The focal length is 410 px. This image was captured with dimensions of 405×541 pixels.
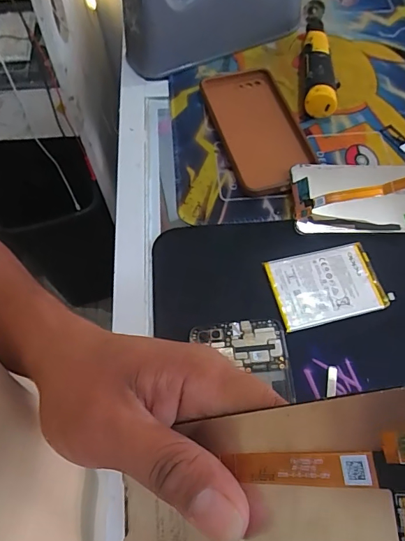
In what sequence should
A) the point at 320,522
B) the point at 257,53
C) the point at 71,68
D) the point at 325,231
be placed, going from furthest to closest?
the point at 71,68 > the point at 257,53 > the point at 325,231 > the point at 320,522

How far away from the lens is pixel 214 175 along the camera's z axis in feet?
1.28

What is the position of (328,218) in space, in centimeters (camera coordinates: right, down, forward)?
(10.9, -4.3, 34.8)

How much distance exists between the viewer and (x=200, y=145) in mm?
411

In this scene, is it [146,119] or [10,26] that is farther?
[10,26]

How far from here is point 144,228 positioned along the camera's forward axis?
0.37 metres

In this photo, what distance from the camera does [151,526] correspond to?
0.550 feet

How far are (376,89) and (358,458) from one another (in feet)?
1.46

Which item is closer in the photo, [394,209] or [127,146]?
[394,209]

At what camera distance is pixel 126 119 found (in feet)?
1.43

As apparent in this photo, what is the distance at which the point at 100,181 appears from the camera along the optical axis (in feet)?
3.70

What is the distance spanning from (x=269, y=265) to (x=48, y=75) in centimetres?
77.7

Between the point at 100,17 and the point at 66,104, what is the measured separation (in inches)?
17.74

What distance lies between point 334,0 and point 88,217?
0.81 meters

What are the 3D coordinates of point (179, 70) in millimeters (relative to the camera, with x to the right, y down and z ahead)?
(-21, -207, 462)

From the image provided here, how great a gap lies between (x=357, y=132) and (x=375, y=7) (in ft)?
0.73

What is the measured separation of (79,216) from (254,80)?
2.661ft

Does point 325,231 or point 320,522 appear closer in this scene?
point 320,522

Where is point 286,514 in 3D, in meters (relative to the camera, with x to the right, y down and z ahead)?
(0.027, 0.079, 0.122)

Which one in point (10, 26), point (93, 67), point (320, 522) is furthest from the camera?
point (93, 67)

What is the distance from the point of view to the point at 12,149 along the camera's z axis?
1.04 metres

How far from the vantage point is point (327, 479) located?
0.365ft

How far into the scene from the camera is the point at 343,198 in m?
0.34
